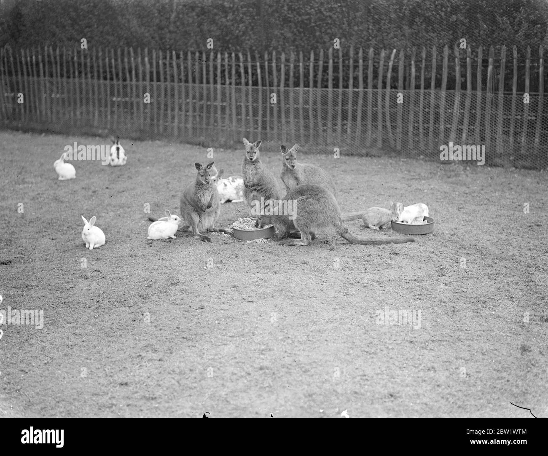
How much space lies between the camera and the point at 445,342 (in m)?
5.50

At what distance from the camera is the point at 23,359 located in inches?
214

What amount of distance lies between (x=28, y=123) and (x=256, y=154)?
1114cm

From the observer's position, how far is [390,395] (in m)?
4.67

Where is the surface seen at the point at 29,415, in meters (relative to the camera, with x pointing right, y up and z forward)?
(-1.77, -1.36, 4.57)

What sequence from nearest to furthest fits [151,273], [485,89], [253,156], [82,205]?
[151,273]
[253,156]
[82,205]
[485,89]

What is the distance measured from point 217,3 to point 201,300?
12.3 m

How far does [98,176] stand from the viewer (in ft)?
40.8

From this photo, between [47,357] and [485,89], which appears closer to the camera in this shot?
[47,357]

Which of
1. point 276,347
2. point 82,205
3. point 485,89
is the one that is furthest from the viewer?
point 485,89

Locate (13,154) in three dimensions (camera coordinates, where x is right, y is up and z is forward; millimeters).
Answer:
(-5931, 1676, 14406)

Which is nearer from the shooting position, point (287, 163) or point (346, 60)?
point (287, 163)

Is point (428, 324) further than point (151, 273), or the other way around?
point (151, 273)

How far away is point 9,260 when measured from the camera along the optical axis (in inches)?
311

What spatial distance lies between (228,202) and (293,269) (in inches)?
139

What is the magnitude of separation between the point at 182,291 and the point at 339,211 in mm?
2435

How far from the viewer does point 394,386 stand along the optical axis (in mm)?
4797

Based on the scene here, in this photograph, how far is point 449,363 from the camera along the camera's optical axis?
5.13m

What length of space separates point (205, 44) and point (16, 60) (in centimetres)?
564

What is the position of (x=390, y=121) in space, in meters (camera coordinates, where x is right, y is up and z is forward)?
(2.40, 2.20, 13.08)

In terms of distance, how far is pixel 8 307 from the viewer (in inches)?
255

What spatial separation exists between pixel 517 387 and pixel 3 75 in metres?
17.3

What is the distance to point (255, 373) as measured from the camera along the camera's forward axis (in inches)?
196
